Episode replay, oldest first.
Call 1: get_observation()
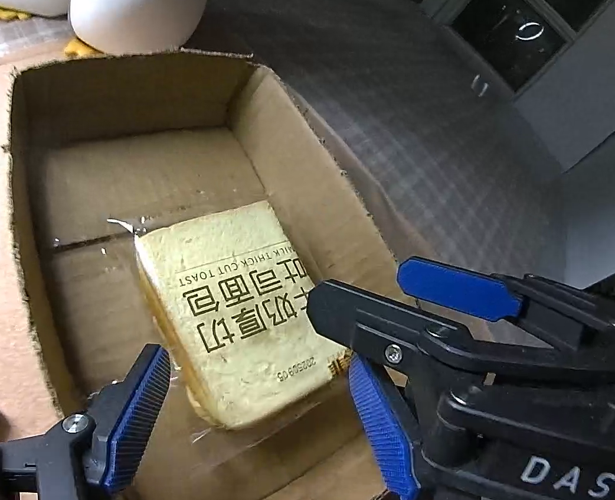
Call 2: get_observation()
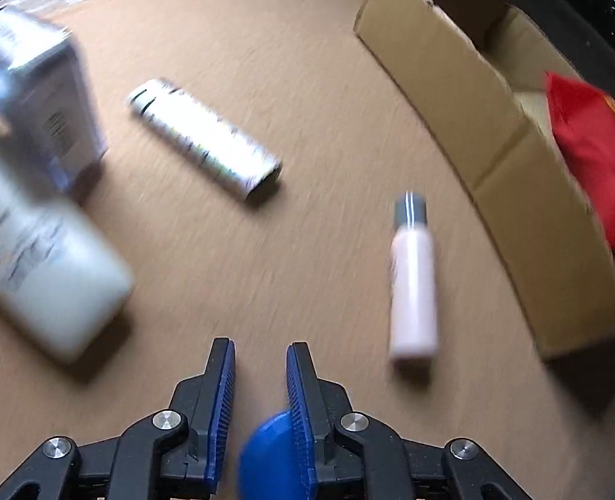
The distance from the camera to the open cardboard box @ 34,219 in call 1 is 6.5 inches.
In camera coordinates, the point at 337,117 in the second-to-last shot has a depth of 15.6 inches.
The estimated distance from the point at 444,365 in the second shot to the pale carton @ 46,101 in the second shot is 7.6 inches.
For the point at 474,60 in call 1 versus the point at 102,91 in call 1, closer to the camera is the point at 102,91 in call 1.
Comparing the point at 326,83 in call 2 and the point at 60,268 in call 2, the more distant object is the point at 326,83 in call 2.
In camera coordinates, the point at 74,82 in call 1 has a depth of 7.2 inches.
